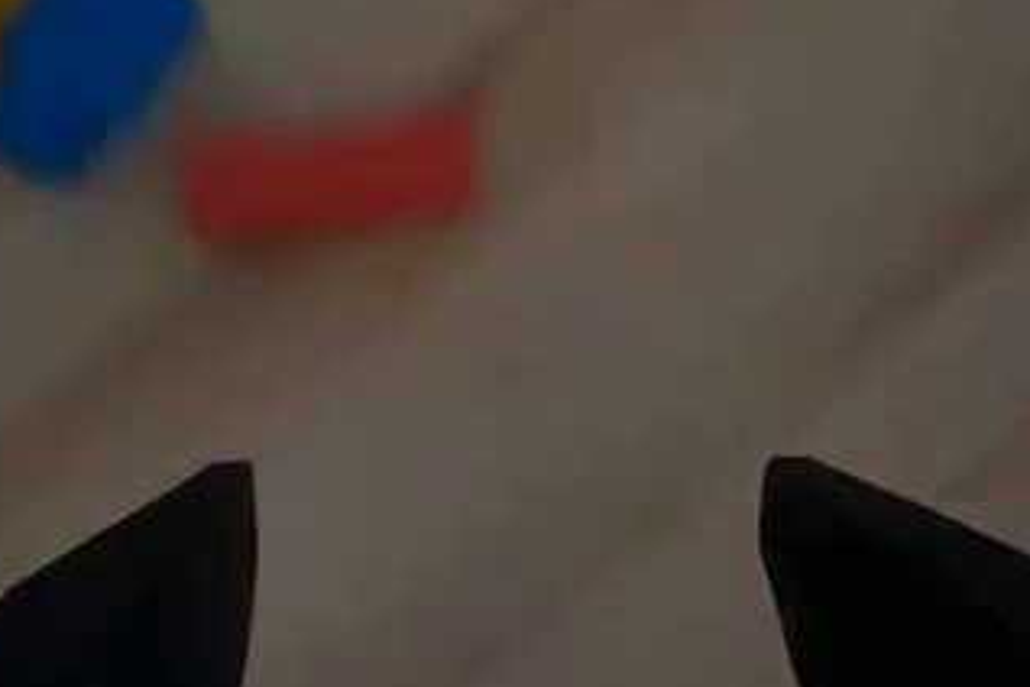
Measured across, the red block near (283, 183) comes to 0.027 m.
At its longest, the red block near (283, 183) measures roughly 0.076 m.
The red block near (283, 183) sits 0.266 m from the camera.
